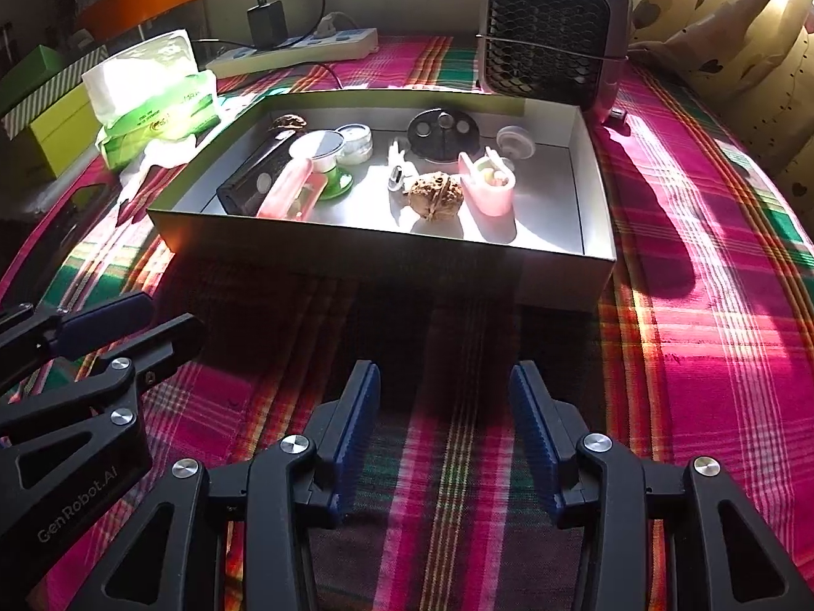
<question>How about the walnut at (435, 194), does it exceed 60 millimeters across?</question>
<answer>no</answer>
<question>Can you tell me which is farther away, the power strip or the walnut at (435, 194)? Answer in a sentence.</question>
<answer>Ranking the power strip and the walnut at (435, 194) by depth, the farther comes out as the power strip.</answer>
